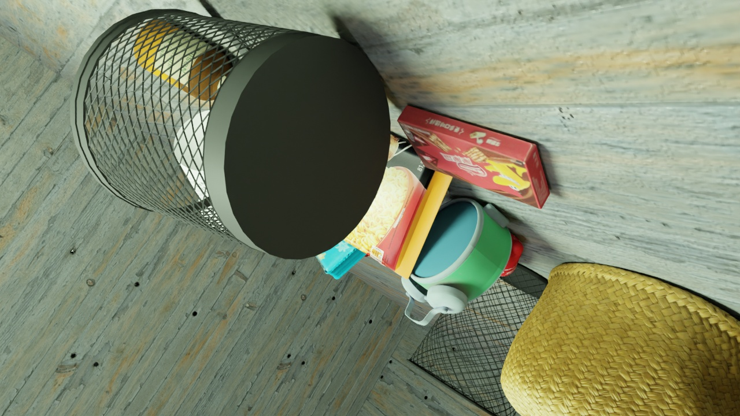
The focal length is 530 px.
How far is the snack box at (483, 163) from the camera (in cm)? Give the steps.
Opposite edges: (399, 124), (546, 178)
Physical size: about 14.6 cm
Size in the image = sqrt((546 - 399)^2 + (178 - 124)^2) = 157 px
Distance = focal length * physical size / size in the image = 530 * 14.6 / 157 = 49.3 cm
